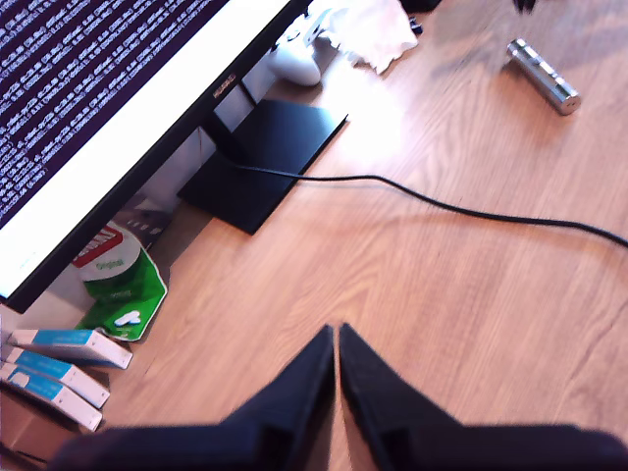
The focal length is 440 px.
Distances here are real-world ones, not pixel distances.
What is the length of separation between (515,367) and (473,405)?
0.035m

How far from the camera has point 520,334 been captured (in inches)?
11.15

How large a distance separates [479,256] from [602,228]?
80mm

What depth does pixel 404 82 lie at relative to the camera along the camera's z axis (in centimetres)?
50.7

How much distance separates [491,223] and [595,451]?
0.307 metres

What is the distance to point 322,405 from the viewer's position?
101mm

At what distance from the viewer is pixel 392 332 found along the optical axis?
0.328 meters

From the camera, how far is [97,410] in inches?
16.80

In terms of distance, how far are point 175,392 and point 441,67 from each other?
1.410ft

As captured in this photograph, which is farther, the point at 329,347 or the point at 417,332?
the point at 417,332

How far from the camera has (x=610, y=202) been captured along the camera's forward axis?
0.306 m

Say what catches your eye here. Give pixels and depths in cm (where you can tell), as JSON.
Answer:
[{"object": "thin black cable", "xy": [442, 205]}, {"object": "pointer", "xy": [545, 75], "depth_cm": 38.6}]

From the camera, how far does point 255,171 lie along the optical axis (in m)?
0.540

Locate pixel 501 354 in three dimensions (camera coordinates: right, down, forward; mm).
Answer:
(111, 70, 281)

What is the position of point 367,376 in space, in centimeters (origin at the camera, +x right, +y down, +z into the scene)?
(0.9, 2.9, 9.7)

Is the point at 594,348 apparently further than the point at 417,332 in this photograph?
No

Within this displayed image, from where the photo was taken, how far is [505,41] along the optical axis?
1.515ft

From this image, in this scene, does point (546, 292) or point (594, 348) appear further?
point (546, 292)
